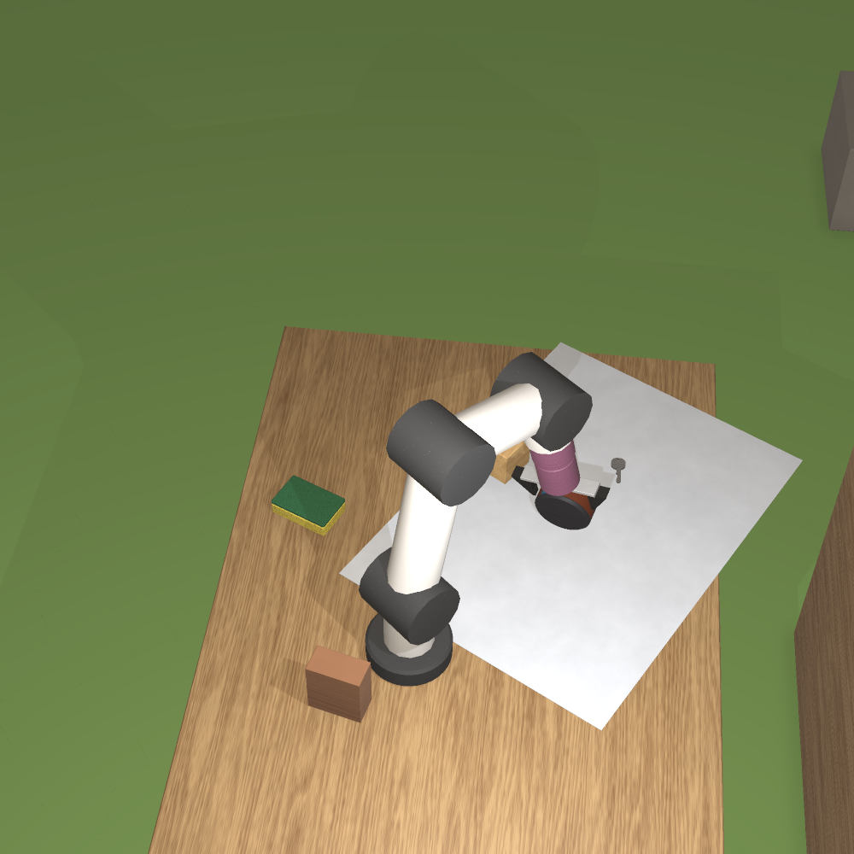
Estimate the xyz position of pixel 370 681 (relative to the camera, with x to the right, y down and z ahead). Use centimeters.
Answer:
(-7.6, 34.0, 204.4)

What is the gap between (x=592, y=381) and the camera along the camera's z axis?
2.499 m

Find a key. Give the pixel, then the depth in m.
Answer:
[618,467], 2.367 m

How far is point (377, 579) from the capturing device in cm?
201.5

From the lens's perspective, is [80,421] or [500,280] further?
[500,280]

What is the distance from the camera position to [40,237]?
12.647ft

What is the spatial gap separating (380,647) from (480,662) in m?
0.143

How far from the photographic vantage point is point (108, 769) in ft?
9.285

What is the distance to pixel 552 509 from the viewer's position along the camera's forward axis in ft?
7.224

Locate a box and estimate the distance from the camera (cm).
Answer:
(338, 683), 200.4 cm

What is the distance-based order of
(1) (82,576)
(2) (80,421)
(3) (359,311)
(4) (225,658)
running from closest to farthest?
(4) (225,658)
(1) (82,576)
(2) (80,421)
(3) (359,311)

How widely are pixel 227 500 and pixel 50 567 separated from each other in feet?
1.287

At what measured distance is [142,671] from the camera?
2977mm

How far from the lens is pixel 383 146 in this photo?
4.127m

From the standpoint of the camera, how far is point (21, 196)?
3.965 m

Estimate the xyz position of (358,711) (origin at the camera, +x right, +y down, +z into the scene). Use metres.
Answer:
(-0.091, 0.378, 2.037)

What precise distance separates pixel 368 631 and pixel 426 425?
39.4 cm

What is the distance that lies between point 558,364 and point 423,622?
67.3cm

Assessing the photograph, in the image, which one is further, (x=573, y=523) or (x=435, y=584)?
(x=573, y=523)
